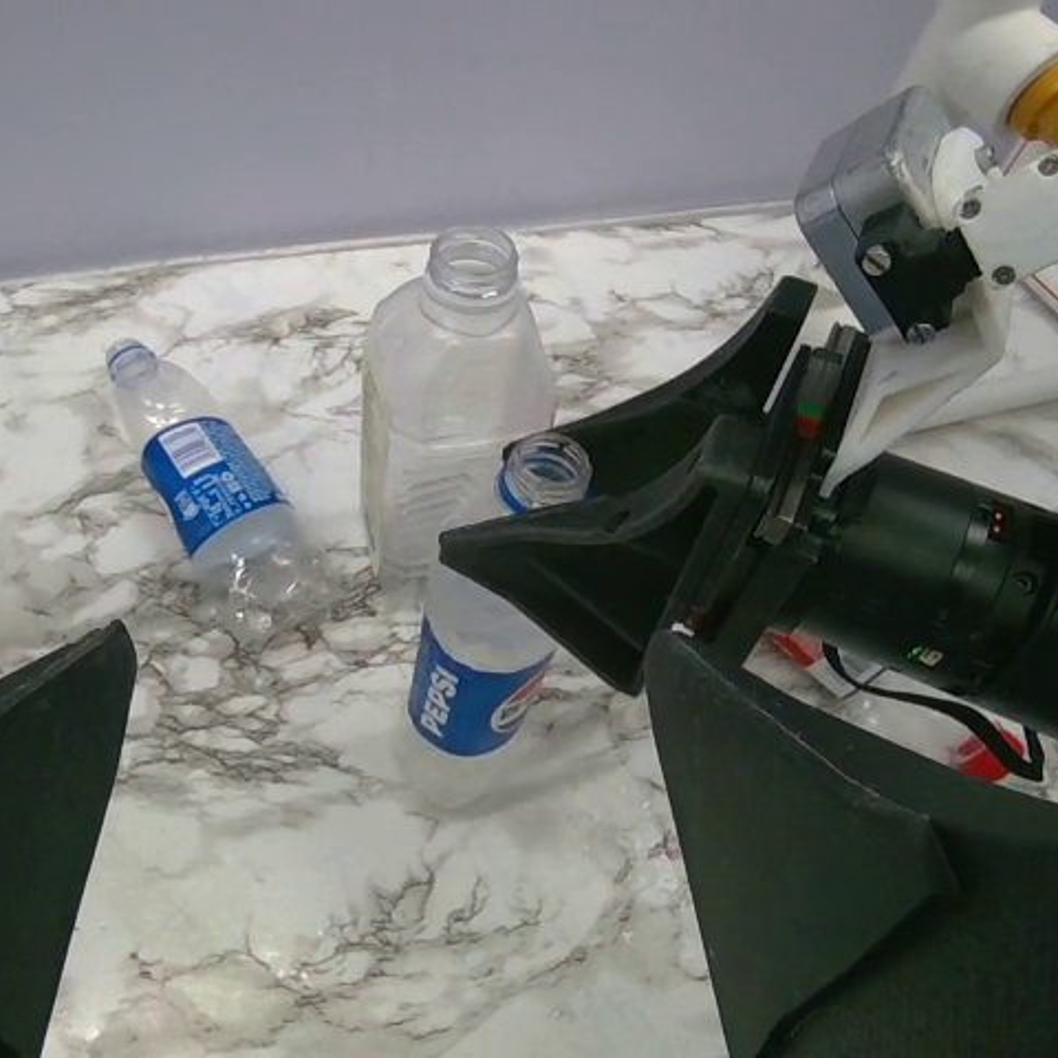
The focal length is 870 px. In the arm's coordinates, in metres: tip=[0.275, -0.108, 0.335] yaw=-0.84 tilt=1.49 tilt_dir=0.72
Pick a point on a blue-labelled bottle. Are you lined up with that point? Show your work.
Blue-labelled bottle: at (261, 574)
Going straight down, the gripper lands at: (357, 966)
Error right in the image ≈ -0.068 m
Error up in the image ≈ 0.214 m
Image right, in the arm's axes = (cos(yaw), sin(yaw)) = (cos(-0.84), sin(-0.84)) = (0.667, -0.745)
Image up, in the arm's axes = (-sin(yaw), cos(yaw)) = (0.745, 0.667)
Move = error right × image right + error up × image up = -0.068 × (0.667, -0.745) + 0.214 × (0.745, 0.667) = (0.114, 0.193) m
Target = tip + move = (0.275, -0.108) + (0.114, 0.193) = (0.389, 0.085) m
Length of the move = √(0.114² + 0.193²) = 0.224 m
Lined up (within 0.02 m)? 0.224 ≥ 0.02, so no
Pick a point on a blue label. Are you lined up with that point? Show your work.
Blue label: at (208, 479)
Going straight down, the gripper lands at: (357, 966)
Error right in the image ≈ -0.098 m
Error up in the image ≈ 0.243 m
Image right, in the arm's axes = (cos(yaw), sin(yaw)) = (cos(-0.84), sin(-0.84)) = (0.667, -0.745)
Image up, in the arm's axes = (-sin(yaw), cos(yaw)) = (0.745, 0.667)
Move = error right × image right + error up × image up = -0.098 × (0.667, -0.745) + 0.243 × (0.745, 0.667) = (0.116, 0.235) m
Target = tip + move = (0.275, -0.108) + (0.116, 0.235) = (0.391, 0.127) m
Length of the move = √(0.116² + 0.235²) = 0.262 m
Lined up (within 0.02 m)? 0.262 ≥ 0.02, so no
